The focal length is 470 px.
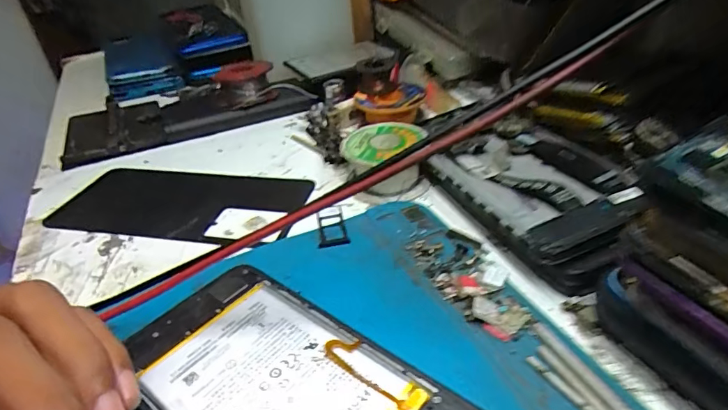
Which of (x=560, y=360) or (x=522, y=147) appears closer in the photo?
(x=560, y=360)

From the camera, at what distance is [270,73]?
40.3 cm

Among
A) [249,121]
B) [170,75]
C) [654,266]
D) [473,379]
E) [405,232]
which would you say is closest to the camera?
[654,266]

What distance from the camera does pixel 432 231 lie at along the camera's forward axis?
0.255m

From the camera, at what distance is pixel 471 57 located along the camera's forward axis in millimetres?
386

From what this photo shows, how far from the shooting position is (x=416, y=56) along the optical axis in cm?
40.7

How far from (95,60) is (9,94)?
0.751m

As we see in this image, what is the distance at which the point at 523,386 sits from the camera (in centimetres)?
17.7

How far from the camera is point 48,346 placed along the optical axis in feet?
0.414

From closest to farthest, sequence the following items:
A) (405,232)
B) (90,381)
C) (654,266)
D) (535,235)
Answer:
(90,381)
(654,266)
(535,235)
(405,232)

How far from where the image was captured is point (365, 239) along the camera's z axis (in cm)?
25.6

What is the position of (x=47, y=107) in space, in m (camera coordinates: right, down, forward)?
(-0.801, -0.246, 1.199)

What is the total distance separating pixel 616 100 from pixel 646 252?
0.144 meters

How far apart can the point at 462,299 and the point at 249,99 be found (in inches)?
10.61

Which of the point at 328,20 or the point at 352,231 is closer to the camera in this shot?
the point at 352,231

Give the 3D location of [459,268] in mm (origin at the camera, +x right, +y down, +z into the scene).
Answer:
(46, 30, 228)

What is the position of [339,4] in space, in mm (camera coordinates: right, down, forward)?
(-33, -268, 635)

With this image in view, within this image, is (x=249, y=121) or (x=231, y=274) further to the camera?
(x=249, y=121)

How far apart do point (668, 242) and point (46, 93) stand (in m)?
1.409

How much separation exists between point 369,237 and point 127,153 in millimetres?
225

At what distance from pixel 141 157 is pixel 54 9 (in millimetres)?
1051

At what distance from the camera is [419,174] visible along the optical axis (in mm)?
288

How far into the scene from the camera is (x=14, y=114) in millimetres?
1190
